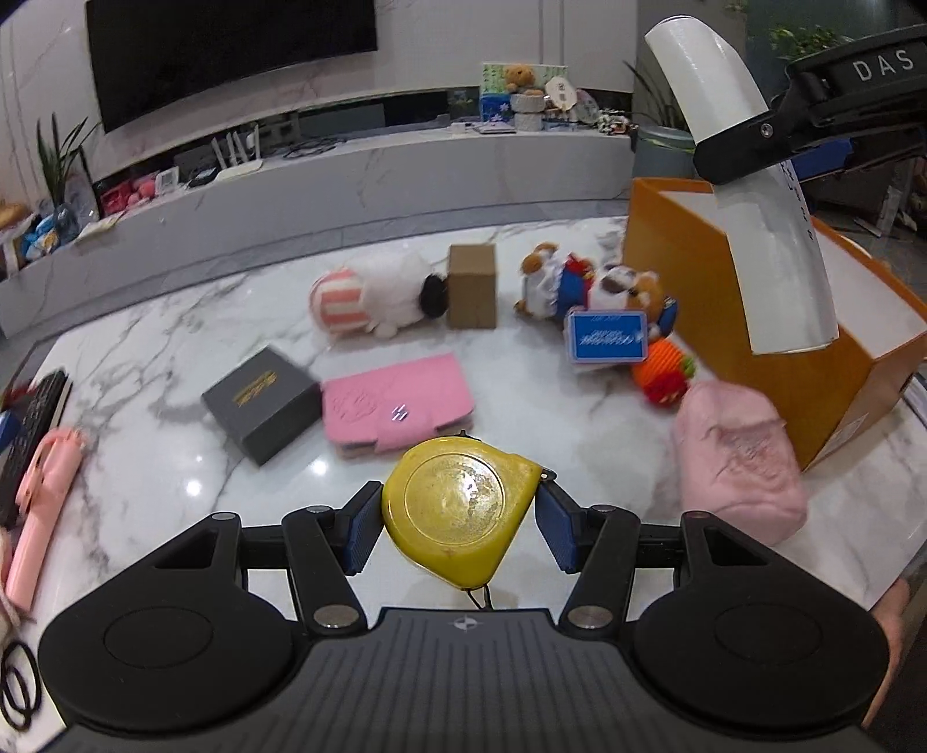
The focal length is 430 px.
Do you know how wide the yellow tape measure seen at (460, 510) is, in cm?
Something like 4.3 cm.
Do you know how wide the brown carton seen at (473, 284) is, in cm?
Something like 4.0 cm.
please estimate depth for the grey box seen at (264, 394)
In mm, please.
I'd say 284 mm.
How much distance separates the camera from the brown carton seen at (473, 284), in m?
Around 0.350 m.
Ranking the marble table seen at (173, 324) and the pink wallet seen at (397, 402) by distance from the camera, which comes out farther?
That would be the marble table.
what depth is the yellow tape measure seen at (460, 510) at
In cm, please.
Its depth is about 12.8 cm.
